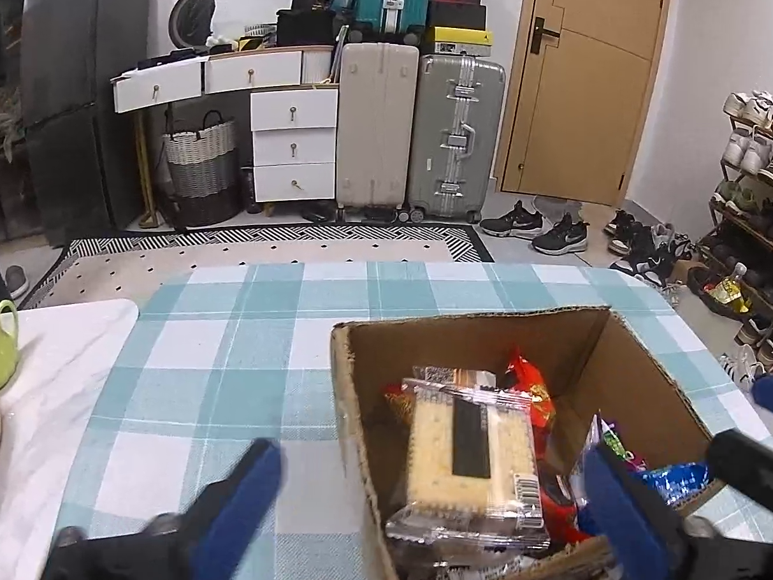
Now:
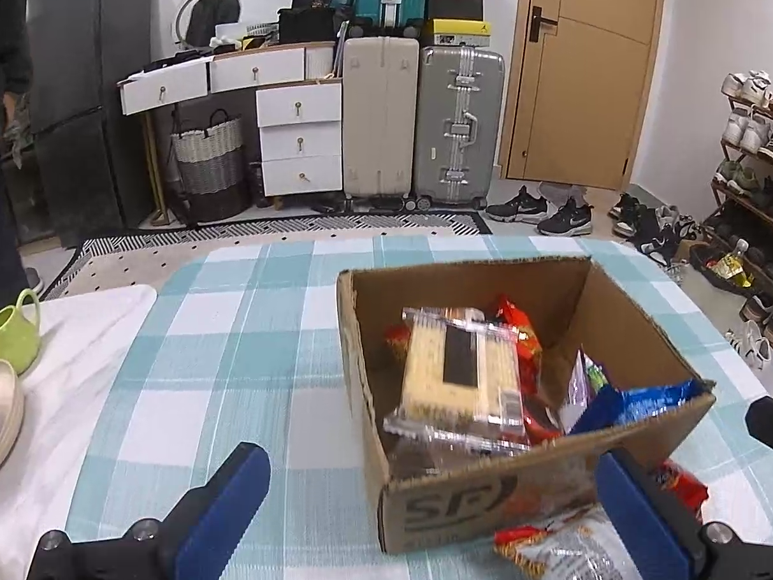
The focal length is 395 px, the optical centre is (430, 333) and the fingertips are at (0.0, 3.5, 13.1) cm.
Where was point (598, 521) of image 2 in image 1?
out of view
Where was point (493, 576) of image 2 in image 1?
out of view
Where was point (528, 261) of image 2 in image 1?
[544, 313]
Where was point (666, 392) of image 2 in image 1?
[689, 471]
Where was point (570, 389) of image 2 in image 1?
[584, 454]
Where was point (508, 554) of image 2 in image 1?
out of view
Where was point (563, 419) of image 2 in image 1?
[575, 488]
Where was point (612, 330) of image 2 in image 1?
[627, 385]
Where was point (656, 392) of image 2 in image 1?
[679, 472]
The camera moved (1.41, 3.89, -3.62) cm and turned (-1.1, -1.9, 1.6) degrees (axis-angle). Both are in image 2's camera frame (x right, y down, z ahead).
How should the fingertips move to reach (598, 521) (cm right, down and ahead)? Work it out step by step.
Same point in image 1: out of view, so can't triangulate
Depth by eye ≈ 22.8 cm
Right of the camera ≈ 11.5 cm
Down from the camera ≈ 12.7 cm
Offset = (right, down, depth) − fingertips = (11.5, 12.7, 22.8) − (0.0, 3.5, 13.1) = (11.5, 9.2, 9.7) cm
Is that point where the fingertips would close? no
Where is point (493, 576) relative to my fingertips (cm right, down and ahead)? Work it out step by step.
Same point in image 1: out of view, so can't triangulate
Depth by eye ≈ 25.2 cm
Right of the camera ≈ 4.8 cm
Down from the camera ≈ 18.2 cm
Offset = (right, down, depth) − fingertips = (4.8, 18.2, 25.2) − (0.0, 3.5, 13.1) = (4.8, 14.7, 12.1) cm
Is that point where the fingertips would close? no
